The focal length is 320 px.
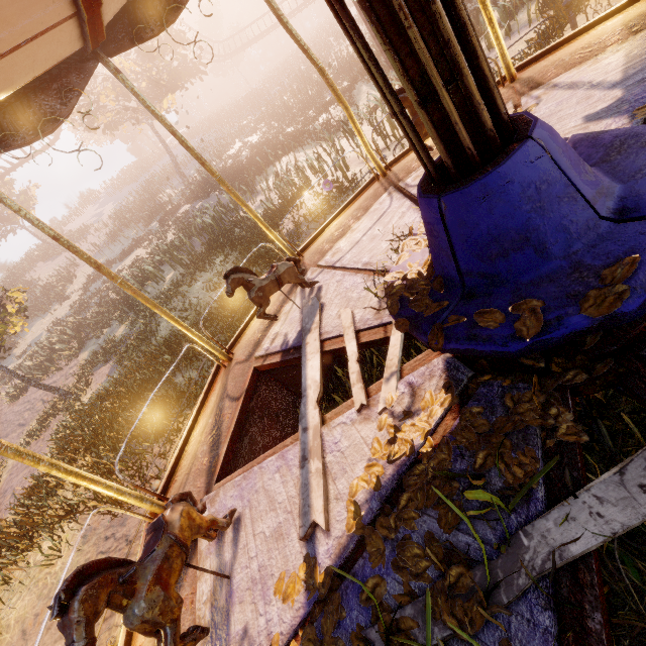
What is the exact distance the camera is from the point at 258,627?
1.90 m

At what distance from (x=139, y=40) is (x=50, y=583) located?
7.66 metres

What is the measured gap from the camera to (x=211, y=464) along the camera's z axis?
3.36 m

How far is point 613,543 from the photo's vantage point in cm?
172

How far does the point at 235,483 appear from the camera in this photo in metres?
2.83

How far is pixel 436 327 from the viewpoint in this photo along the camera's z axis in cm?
168

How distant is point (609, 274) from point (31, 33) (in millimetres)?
4349

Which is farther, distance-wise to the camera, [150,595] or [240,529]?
[240,529]

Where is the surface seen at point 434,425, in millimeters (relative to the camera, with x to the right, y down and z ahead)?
(683, 628, 1979)

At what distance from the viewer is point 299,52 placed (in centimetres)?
4516

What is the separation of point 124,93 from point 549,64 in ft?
94.3

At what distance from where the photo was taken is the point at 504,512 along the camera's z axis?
58.1 inches

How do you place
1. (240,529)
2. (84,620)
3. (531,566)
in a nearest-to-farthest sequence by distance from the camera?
(531,566) → (84,620) → (240,529)

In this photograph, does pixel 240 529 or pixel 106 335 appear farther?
pixel 106 335

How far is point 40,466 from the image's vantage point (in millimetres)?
2561

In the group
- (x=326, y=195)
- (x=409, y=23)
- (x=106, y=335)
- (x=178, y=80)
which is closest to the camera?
(x=409, y=23)

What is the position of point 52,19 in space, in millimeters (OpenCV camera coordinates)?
(-2265, -2544, 2709)

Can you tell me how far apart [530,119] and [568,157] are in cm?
24

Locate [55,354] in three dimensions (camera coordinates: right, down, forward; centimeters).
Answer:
(-1486, 176, 1791)

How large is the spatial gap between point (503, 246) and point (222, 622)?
2778 millimetres

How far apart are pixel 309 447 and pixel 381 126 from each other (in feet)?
38.4

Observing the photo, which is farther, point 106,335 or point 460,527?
point 106,335

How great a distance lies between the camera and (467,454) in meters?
1.74
